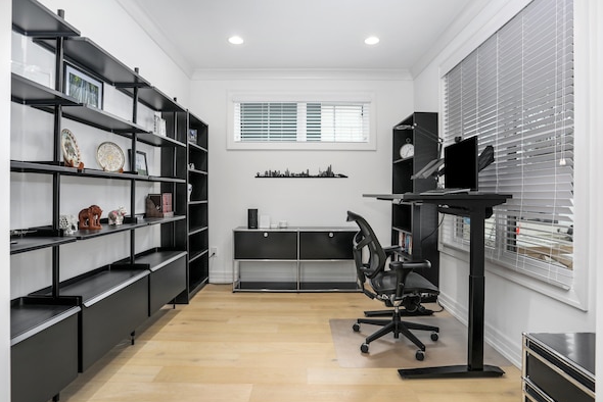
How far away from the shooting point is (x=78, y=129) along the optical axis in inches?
96.2

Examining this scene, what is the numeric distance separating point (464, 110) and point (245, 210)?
9.17 ft

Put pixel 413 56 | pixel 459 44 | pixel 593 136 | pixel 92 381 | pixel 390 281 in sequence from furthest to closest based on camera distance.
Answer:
pixel 413 56
pixel 459 44
pixel 390 281
pixel 92 381
pixel 593 136

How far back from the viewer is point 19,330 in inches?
61.8

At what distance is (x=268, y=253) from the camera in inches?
168

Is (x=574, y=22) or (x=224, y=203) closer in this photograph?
(x=574, y=22)

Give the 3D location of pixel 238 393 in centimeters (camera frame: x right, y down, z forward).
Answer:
(-37, 112, 210)

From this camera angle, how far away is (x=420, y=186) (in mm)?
3644

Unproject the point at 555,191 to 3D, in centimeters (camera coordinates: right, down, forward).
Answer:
(148, -6, 207)

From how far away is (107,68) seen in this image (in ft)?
8.17

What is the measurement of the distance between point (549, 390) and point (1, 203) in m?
2.32

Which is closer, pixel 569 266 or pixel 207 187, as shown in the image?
pixel 569 266

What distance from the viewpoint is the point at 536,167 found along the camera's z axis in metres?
2.27

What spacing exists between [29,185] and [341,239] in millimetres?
3042

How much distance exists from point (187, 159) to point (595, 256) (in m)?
3.38

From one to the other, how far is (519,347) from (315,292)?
2.29m

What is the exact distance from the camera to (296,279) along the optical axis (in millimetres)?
4651

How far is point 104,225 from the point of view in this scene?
2603 mm

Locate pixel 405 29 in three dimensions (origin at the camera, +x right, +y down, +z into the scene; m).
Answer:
(1.01, -1.68, 3.49)

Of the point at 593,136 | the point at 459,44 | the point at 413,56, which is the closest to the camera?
the point at 593,136

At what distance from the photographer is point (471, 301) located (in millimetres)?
2294

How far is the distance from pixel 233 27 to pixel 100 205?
204 centimetres

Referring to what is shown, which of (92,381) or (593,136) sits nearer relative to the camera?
(593,136)
